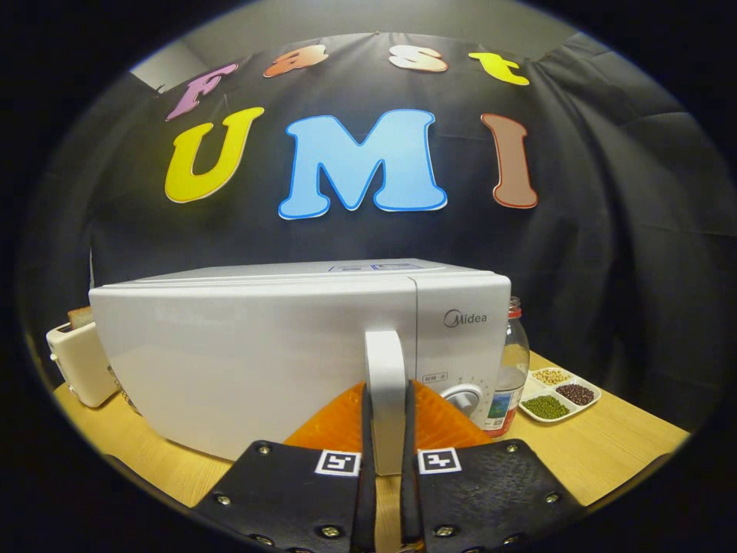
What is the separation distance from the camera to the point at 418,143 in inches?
18.49

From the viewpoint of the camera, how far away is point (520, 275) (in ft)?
1.649

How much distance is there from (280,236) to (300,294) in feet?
1.308

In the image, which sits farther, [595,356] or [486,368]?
[595,356]

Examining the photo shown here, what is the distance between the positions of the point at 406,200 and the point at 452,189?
0.105 m

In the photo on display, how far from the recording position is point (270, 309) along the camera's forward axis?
0.463 feet

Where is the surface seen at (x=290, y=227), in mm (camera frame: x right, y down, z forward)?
(-162, -116, 495)

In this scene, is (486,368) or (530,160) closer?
(486,368)

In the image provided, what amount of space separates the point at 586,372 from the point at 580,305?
255mm

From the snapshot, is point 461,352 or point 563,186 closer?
point 461,352

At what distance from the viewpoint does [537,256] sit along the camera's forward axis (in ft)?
1.631

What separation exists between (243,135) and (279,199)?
0.842 ft

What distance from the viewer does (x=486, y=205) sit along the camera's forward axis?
482mm

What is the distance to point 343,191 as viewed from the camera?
0.481 m

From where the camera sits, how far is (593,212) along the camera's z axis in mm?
456

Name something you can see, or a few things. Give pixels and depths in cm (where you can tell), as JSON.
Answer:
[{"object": "boxy white metal microwave", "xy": [258, 346], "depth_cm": 14.3}, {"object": "cream plastic toaster", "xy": [79, 362]}, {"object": "clear glass bottle", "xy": [510, 369]}, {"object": "pale wooden table", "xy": [611, 454]}]

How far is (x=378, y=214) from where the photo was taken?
0.483m

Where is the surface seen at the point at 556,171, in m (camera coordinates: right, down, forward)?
(0.487, -0.331, 0.473)
